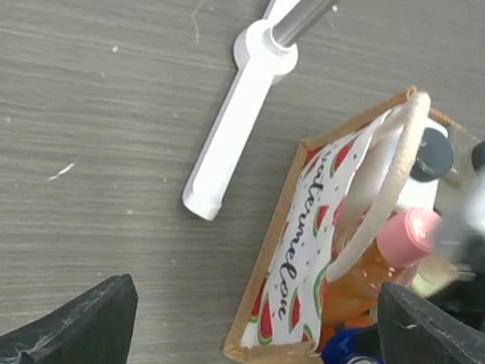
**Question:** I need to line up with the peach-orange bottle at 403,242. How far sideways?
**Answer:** Right 83 mm

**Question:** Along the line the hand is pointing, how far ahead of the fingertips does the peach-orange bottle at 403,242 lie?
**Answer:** 106 mm

